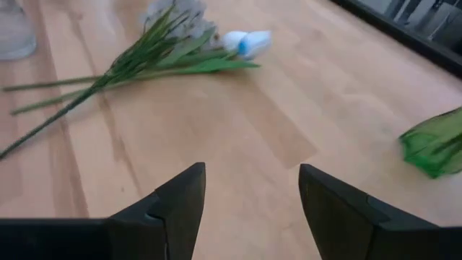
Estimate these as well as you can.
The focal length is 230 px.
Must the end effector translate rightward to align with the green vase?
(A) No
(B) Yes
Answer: B
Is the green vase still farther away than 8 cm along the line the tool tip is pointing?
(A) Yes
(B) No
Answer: A
